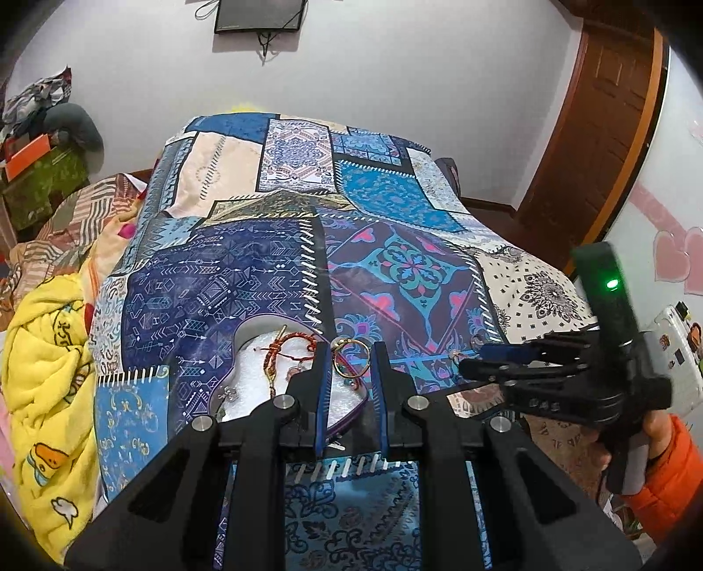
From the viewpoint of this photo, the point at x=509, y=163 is 167.4 cm away.
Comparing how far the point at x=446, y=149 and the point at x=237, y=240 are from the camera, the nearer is the point at x=237, y=240.
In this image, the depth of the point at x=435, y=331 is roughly 25.5 cm.
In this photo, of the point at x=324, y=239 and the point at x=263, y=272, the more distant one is the point at x=324, y=239.
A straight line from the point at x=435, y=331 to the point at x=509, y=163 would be 204.7 cm long.
